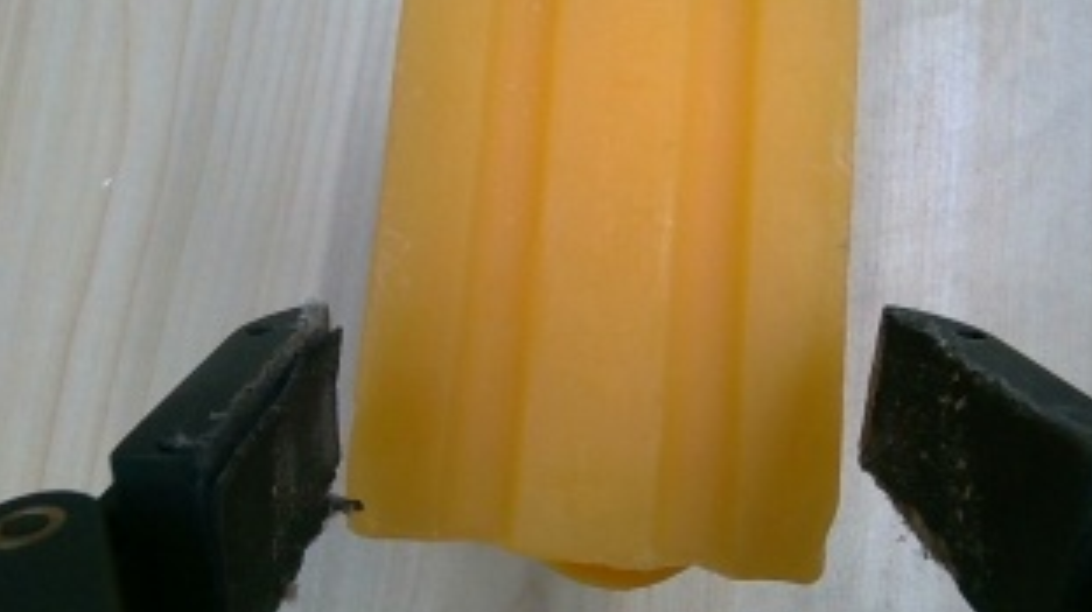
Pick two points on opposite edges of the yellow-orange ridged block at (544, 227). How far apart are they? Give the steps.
Physical size ≈ 6.9 cm
Edges: (378, 221), (843, 240)
Apparent size = √((843 - 378)² + (240 - 221)²) = 465 px
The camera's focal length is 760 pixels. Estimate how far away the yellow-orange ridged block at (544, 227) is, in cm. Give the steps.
Distance = focal length · physical size / apparent size = 760 · 6.9 / 465 = 11.3 cm
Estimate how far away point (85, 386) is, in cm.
20.6
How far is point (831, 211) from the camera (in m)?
0.110
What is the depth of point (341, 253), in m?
0.206
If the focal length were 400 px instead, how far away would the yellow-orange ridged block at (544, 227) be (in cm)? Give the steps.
Distance = focal length · physical size / apparent size = 400 · 6.9 / 465 = 5.9 cm
